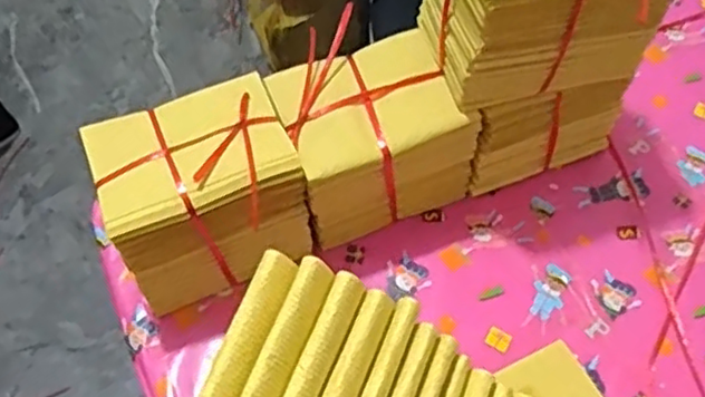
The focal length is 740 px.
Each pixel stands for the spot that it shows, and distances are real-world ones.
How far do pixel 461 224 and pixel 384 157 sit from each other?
0.143 m

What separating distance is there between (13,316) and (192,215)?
42.56 inches

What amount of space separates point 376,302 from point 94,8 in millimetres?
1791

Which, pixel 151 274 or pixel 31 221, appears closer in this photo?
pixel 151 274

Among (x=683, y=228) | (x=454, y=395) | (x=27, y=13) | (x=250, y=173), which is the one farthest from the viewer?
(x=27, y=13)

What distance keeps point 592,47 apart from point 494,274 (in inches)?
9.11

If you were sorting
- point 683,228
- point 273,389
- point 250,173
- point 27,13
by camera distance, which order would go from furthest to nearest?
point 27,13 → point 683,228 → point 250,173 → point 273,389

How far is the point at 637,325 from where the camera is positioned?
0.689 meters

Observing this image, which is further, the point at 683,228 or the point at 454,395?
the point at 683,228

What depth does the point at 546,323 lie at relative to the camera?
27.16 inches

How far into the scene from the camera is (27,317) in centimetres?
148.7

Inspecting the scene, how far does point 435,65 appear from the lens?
2.188 feet

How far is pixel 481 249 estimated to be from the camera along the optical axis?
72.8cm

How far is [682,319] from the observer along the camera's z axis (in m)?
0.691

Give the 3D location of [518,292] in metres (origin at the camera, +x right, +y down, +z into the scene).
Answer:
(0.157, 0.090, 0.706)

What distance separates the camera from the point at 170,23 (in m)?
1.880

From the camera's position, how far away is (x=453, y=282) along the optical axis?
2.331ft

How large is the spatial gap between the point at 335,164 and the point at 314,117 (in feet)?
0.166

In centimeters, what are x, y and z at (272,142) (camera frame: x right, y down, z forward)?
(-6.7, -4.7, 62.1)

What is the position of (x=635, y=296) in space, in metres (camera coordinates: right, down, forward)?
(0.267, 0.092, 0.703)

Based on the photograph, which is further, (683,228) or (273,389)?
(683,228)

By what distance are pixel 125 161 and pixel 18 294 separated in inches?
40.67

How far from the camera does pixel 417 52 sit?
671 millimetres
